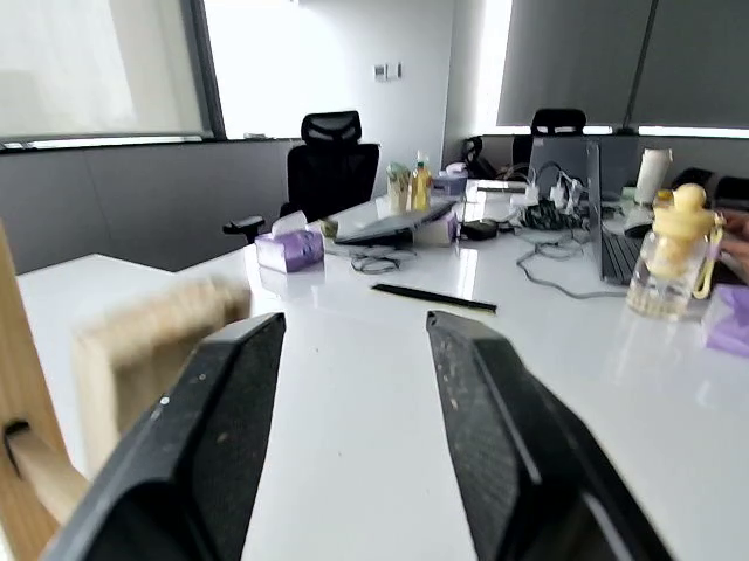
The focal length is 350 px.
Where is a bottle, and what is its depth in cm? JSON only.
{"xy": [680, 248], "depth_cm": 49.6}
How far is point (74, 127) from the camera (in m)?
1.343
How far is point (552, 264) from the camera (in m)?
0.746
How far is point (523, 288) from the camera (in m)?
0.645
